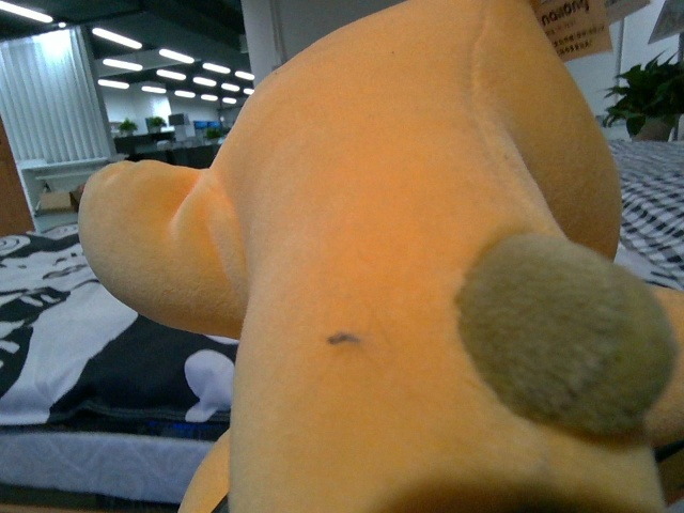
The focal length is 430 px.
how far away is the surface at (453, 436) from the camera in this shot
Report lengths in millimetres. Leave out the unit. 60
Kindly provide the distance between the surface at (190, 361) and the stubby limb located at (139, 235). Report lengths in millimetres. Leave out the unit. 242
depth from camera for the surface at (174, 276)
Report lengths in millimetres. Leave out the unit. 108
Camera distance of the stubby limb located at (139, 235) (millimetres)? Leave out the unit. 110
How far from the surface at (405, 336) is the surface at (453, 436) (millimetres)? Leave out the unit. 16
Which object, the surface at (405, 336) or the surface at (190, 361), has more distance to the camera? surface at (190, 361)
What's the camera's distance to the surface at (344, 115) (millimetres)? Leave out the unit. 84
